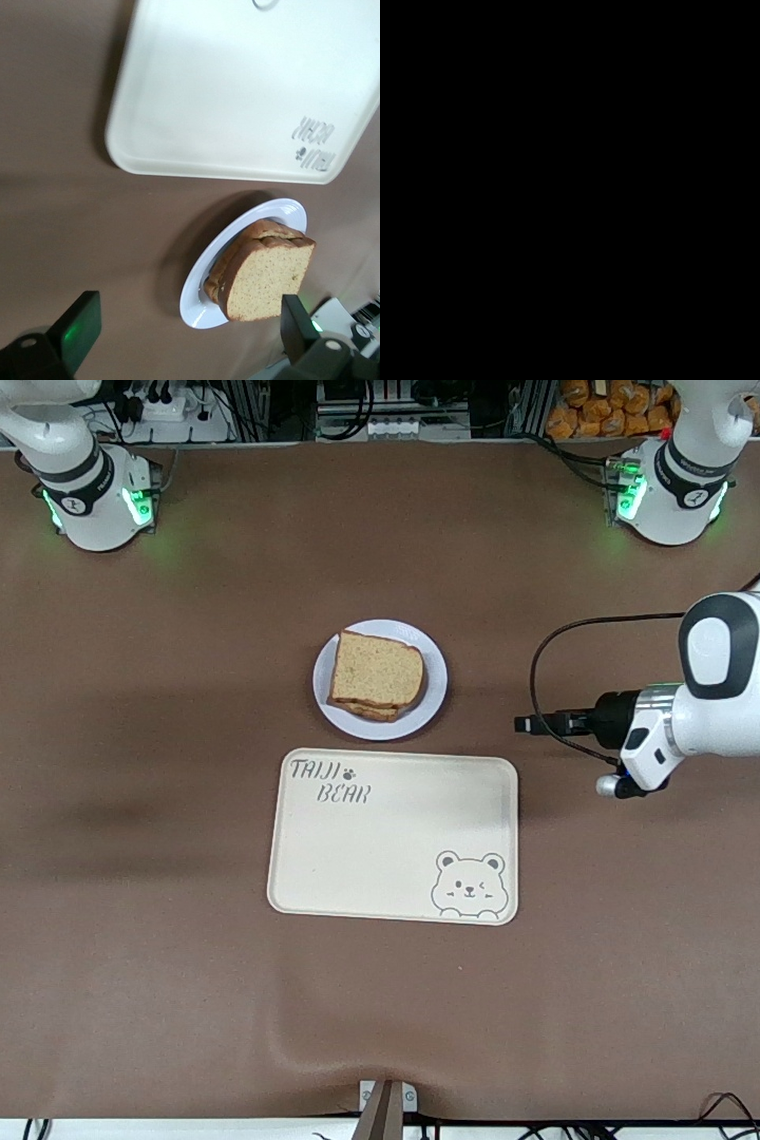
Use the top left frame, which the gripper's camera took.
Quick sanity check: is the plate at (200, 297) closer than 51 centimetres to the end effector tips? Yes
